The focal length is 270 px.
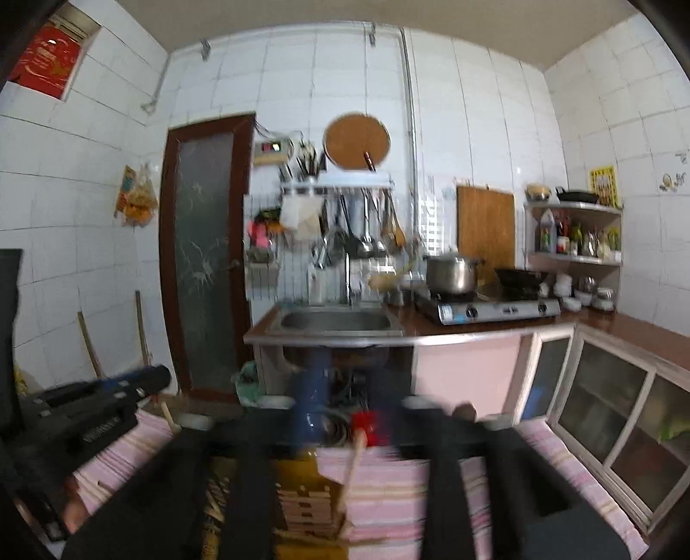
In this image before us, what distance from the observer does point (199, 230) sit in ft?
4.671

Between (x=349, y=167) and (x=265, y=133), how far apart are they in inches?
21.59

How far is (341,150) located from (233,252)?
842 millimetres

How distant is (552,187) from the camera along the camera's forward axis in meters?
1.435

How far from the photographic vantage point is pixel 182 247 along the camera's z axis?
1435 millimetres

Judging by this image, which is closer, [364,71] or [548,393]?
[548,393]

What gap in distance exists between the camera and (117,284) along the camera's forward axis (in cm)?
123.7

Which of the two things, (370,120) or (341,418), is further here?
(370,120)

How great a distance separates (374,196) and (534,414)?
4.924 ft

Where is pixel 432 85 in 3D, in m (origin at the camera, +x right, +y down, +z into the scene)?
(0.565, -1.291, 1.310)

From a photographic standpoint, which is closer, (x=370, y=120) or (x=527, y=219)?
(x=370, y=120)

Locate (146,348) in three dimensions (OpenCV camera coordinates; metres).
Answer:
(-1.438, 0.474, 1.474)

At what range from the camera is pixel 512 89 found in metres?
1.317

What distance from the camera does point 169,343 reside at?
1.514m

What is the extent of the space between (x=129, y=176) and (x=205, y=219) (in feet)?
2.306

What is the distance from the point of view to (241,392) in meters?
1.159

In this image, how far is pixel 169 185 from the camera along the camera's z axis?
1355 millimetres

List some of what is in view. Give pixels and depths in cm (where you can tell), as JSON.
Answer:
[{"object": "holder", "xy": [306, 508], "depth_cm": 19.1}, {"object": "wooden utensil", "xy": [352, 465]}]
